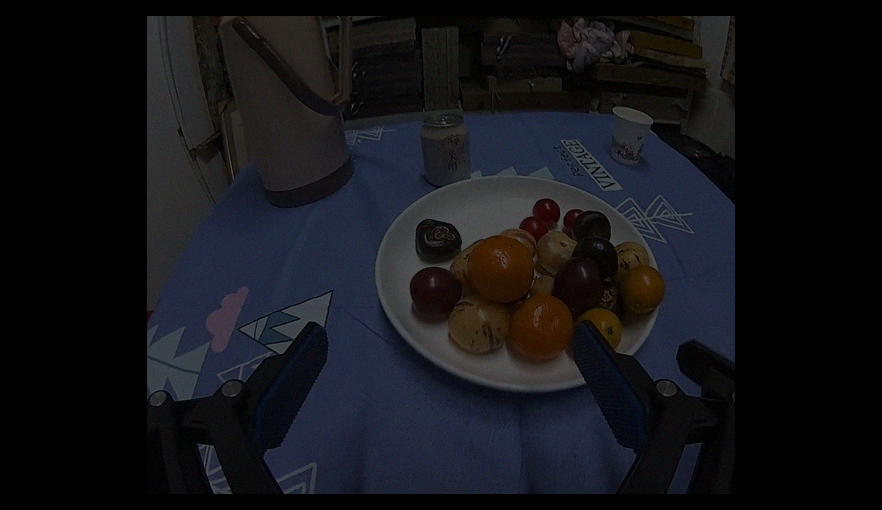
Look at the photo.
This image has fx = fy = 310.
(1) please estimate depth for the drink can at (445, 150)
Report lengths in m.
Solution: 0.370 meters.
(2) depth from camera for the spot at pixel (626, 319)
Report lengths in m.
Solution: 0.219 meters.
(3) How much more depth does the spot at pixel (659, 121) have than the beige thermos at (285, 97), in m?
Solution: 0.826 meters.
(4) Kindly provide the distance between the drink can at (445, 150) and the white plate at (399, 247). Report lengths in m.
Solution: 0.156 meters.
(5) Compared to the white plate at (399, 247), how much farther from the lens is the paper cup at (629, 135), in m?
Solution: 0.103 meters.
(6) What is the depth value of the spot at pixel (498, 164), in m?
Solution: 0.445 meters.
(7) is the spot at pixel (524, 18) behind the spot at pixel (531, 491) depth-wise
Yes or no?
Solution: Yes.
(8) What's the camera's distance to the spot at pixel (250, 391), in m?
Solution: 0.069 meters.
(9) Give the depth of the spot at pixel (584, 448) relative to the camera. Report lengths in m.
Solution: 0.162 meters.
